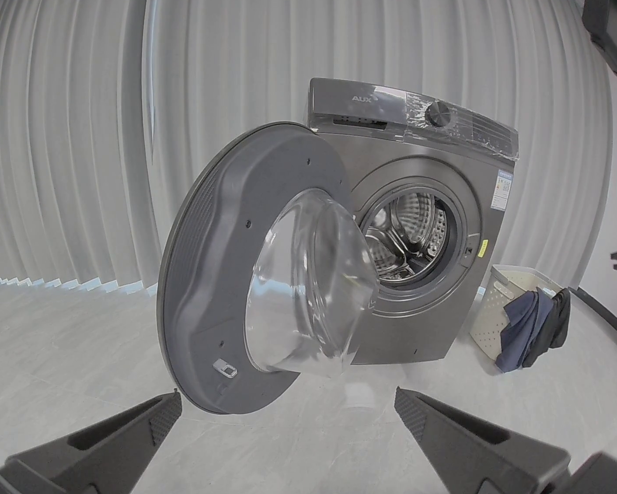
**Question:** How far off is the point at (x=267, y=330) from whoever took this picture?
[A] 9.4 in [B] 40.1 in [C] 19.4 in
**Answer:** A

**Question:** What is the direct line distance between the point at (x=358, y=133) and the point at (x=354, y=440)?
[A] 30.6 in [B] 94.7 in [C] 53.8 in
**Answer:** A

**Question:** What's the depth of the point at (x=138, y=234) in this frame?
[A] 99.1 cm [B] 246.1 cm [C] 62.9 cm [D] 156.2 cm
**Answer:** A

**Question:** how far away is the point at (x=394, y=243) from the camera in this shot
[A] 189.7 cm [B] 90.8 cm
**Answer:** B

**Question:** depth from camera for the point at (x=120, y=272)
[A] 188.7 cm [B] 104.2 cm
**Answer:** B

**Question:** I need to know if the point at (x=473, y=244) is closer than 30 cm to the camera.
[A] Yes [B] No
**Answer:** B

